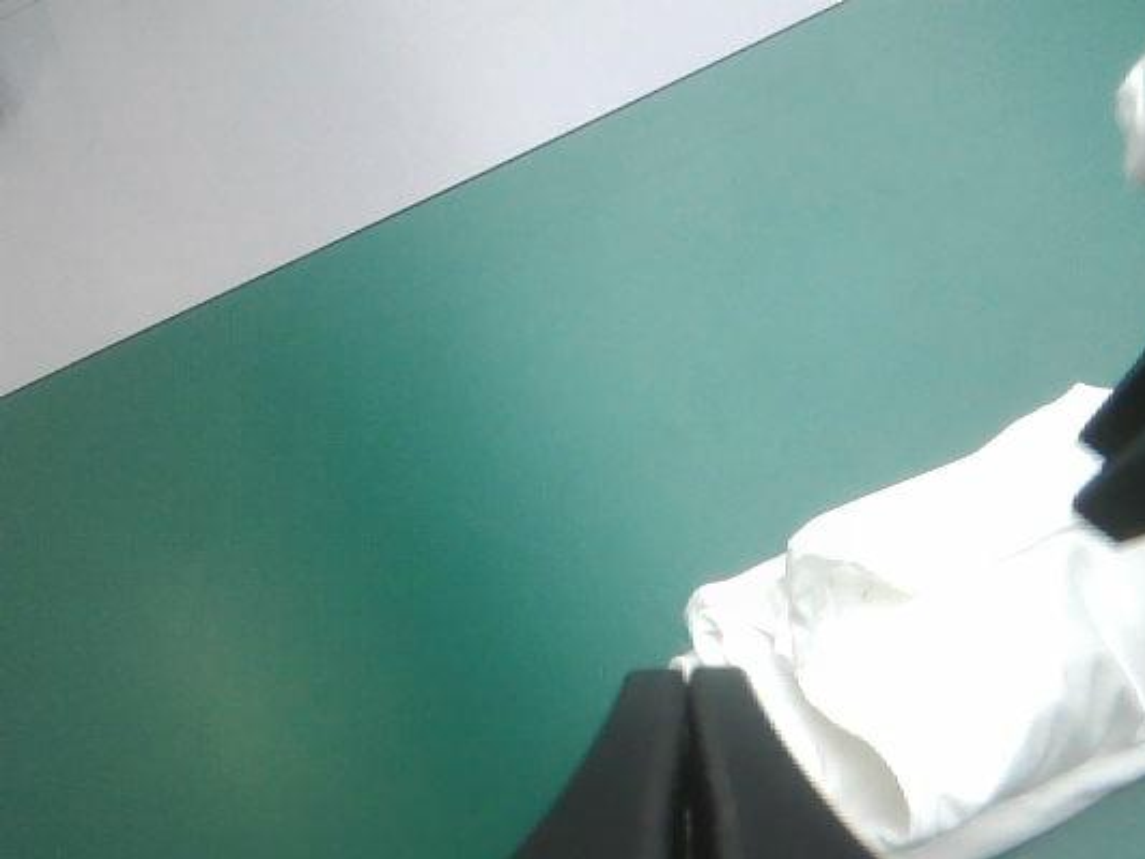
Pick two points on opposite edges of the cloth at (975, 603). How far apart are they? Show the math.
Actual size ≈ 14.9 cm
Opposite edges: (912, 478), (1080, 808)
Size in the image = √((1080 - 912)² + (808 - 478)²) = 370 px
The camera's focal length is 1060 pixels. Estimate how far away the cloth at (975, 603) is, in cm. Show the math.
Distance = focal length · actual size / size in the image = 1060 · 14.9 / 370 = 42.7 cm
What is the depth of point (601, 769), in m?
0.092
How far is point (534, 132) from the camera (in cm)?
62.1
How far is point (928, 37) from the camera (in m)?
0.606
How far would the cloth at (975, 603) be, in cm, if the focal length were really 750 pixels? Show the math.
Distance = focal length · actual size / size in the image = 750 · 14.9 / 370 = 30.2 cm
